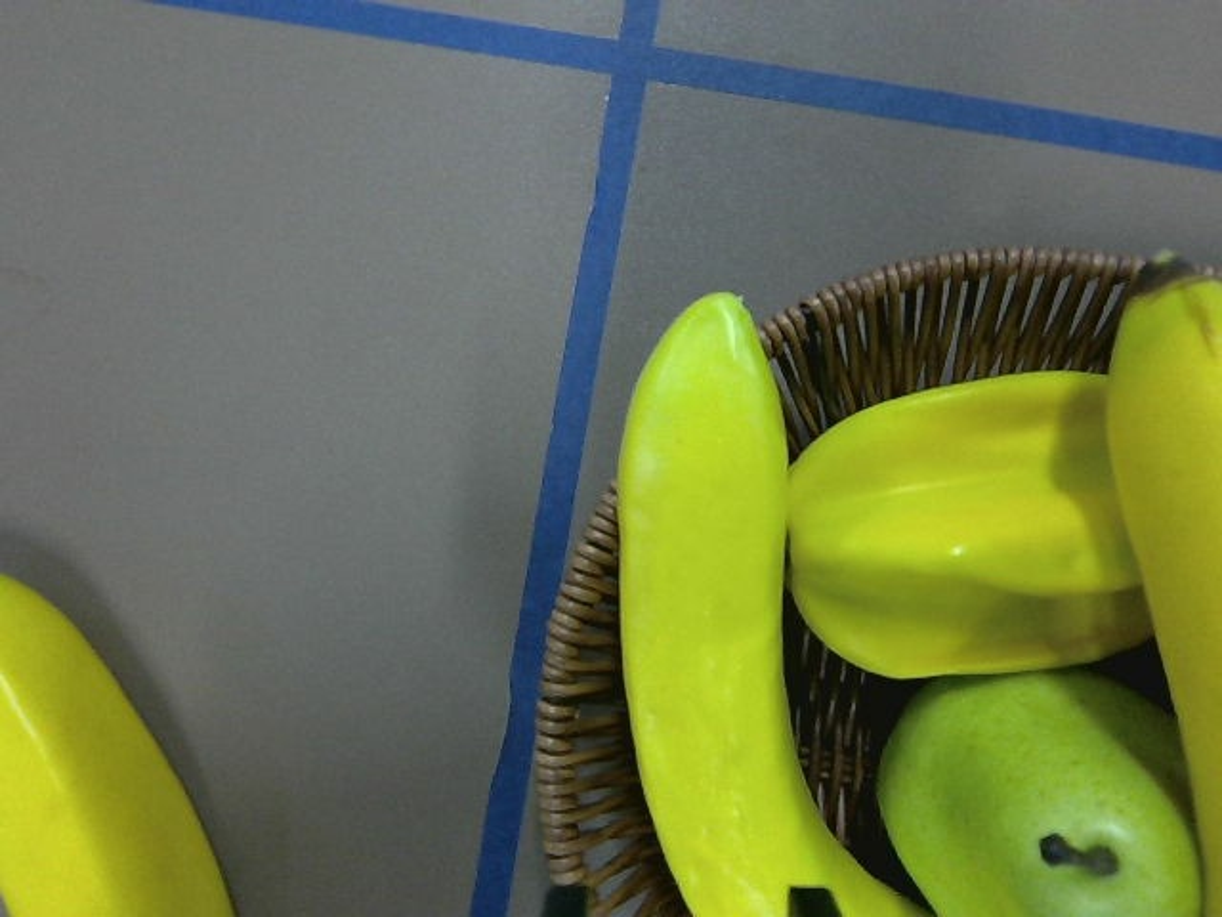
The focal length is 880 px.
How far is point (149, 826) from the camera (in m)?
0.22
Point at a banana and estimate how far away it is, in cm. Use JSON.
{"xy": [697, 629], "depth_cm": 18.0}
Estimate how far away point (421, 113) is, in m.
0.26
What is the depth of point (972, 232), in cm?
25.3
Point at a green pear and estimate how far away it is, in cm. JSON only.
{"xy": [1041, 791], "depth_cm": 16.4}
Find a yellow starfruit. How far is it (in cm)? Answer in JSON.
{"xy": [955, 528], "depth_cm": 17.9}
